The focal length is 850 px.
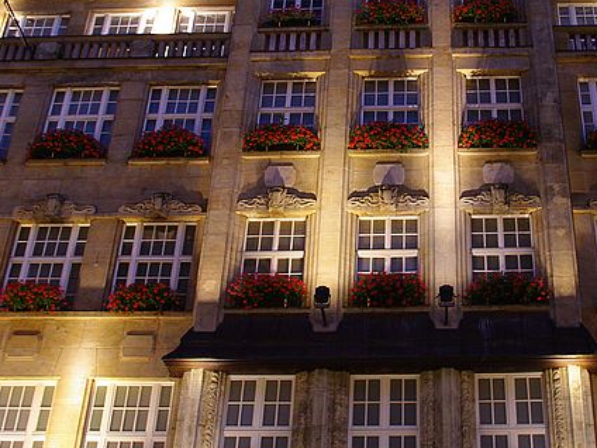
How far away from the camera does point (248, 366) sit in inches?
725

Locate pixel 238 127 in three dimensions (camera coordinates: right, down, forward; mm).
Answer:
(-1534, -2502, 22161)

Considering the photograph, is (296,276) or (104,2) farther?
(104,2)

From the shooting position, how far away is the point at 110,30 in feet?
89.9

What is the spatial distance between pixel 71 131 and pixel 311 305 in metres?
8.65

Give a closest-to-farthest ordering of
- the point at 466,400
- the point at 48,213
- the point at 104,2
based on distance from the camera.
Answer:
the point at 466,400 < the point at 48,213 < the point at 104,2

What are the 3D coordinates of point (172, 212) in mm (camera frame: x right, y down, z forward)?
(-3083, -309, 21332)

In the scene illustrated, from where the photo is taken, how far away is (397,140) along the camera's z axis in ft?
69.4

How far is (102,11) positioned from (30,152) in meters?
6.80

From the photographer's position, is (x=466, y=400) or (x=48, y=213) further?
(x=48, y=213)

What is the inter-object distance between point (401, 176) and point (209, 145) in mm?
5406

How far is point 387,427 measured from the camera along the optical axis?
712 inches

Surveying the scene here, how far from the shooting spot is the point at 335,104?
22139mm

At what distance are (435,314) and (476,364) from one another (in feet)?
5.18

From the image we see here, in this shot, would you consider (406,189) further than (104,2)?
No

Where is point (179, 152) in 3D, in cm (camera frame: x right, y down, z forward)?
(-305, -185, 2227)

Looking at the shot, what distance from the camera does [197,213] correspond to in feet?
70.0

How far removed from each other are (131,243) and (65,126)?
171 inches

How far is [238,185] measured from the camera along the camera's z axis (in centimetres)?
2134

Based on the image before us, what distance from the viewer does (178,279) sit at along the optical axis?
68.3ft

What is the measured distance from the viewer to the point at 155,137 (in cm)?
2248

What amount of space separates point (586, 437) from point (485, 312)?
3.34m

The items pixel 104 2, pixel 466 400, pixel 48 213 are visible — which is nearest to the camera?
pixel 466 400
